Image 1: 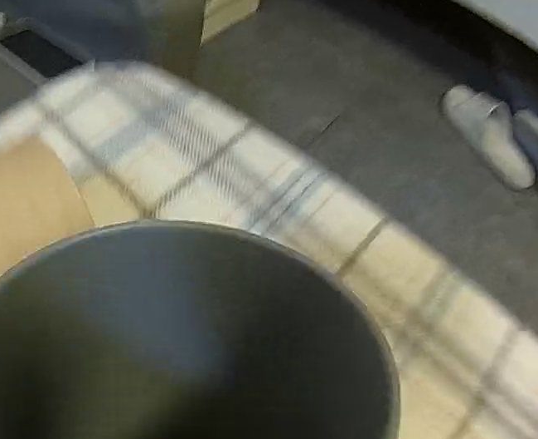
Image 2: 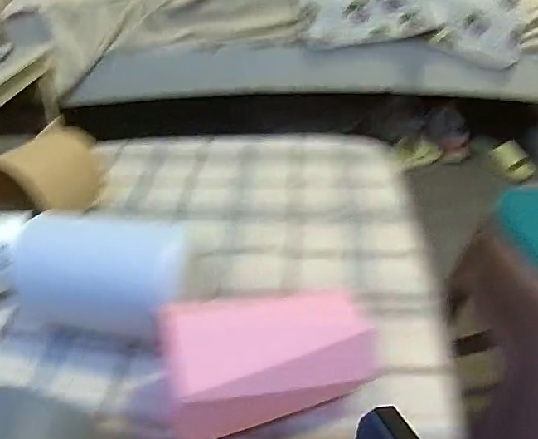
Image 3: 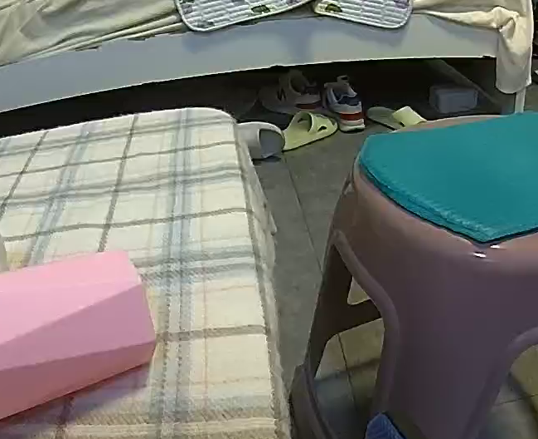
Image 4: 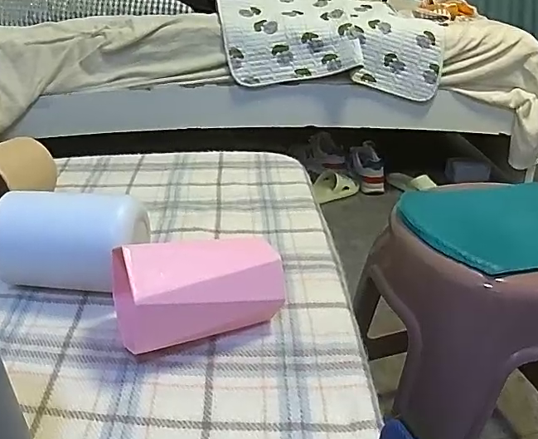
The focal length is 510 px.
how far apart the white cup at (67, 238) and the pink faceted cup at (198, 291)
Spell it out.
Ten centimetres.
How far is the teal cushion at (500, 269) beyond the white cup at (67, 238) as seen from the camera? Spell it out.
Sixteen centimetres.
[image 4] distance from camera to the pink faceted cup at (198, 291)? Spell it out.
Twenty-eight centimetres.
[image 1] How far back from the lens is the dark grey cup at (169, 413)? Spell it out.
Twelve centimetres.
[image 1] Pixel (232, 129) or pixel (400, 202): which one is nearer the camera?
Pixel (232, 129).
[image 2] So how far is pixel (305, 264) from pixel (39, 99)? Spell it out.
One hundred twenty-five centimetres.
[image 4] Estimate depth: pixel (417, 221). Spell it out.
Fifty-five centimetres.
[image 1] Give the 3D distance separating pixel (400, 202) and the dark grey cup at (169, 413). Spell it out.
Eighty-nine centimetres.
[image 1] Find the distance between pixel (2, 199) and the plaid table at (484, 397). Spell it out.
Twenty-three centimetres.
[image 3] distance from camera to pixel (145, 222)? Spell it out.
Thirty-two centimetres.
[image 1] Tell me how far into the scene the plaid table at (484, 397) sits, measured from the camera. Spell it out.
Twenty-two centimetres.
